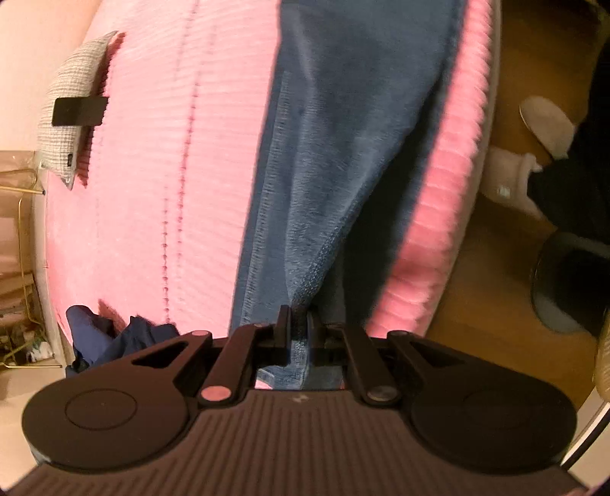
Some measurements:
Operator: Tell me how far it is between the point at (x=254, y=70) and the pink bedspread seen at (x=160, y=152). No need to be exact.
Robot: about 188mm
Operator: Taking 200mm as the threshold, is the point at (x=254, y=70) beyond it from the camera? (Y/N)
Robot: Y
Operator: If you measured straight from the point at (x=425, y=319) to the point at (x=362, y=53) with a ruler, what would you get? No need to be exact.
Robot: about 223mm
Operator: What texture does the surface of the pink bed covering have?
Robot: Quilted, with ridges and stitched lines
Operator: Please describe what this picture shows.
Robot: A black gripper is positioned over a pair of blue jeans laid on a pink bed, with a cushion and a dark piece of fabric also on the bed and a wooden-toned floor to the right.
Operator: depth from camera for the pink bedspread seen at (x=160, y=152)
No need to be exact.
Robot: about 357mm
